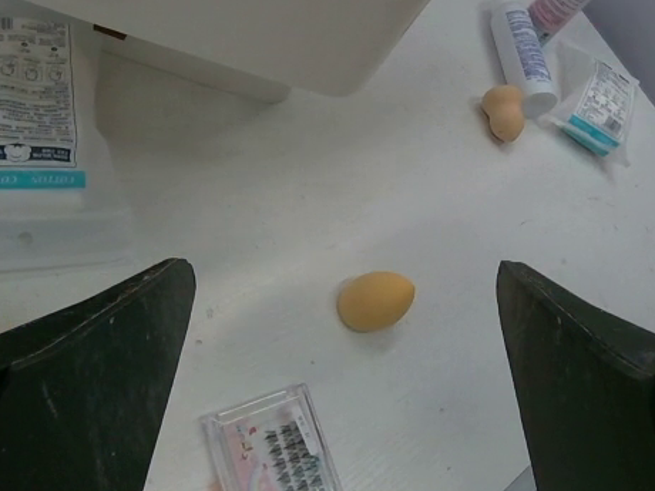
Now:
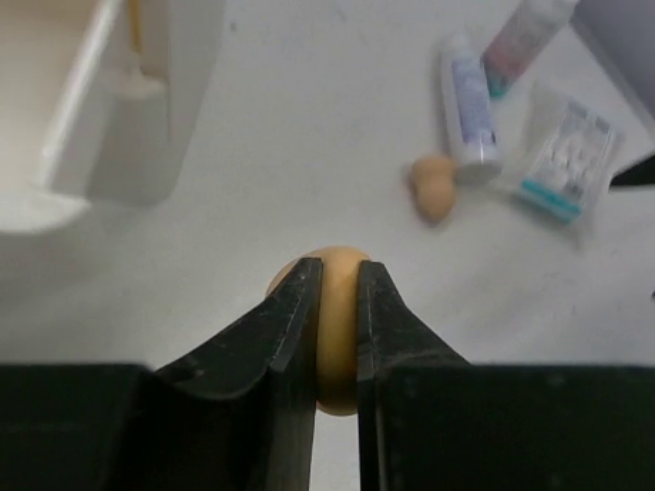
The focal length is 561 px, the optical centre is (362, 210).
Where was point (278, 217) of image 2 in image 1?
[380, 126]
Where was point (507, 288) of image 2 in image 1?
[565, 204]
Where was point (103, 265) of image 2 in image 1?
[239, 149]
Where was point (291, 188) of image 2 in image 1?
[387, 103]
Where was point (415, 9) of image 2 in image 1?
out of view
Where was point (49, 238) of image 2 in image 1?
[406, 8]
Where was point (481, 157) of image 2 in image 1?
[543, 90]
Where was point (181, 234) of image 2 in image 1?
[303, 130]
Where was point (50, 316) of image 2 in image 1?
[199, 189]
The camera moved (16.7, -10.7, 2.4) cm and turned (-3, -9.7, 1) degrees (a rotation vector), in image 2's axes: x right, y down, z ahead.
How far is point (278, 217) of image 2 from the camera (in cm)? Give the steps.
Match in image 1: (380, 126)
Lens distortion: small
Corrected for the turn = (380, 126) rotated by (3, 9.7, -1) degrees = (475, 92)
Parallax in x = 475 - 278 = 197 px
Pixels from centre = 475 - 362 = 113 px
Depth = (focal length * move right - pixels from centre * move ahead) / parallax = (561 * 16.7 - 113 * 2.4) / 197 = (9368.7 - 271.2) / 197 = 9097.5 / 197 = 46.2 cm
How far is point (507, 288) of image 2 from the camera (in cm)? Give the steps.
Match in image 1: (565, 204)
Lens distortion: small
Corrected for the turn = (565, 204) rotated by (3, 9.7, -1) degrees = (681, 168)
Parallax in x = 681 - 507 = 174 px
Pixels from centre = 681 - 362 = 319 px
Depth = (focal length * move right - pixels from centre * move ahead) / parallax = (561 * 16.7 - 319 * 2.4) / 174 = (9368.7 - 765.6) / 174 = 8603.1 / 174 = 49.4 cm
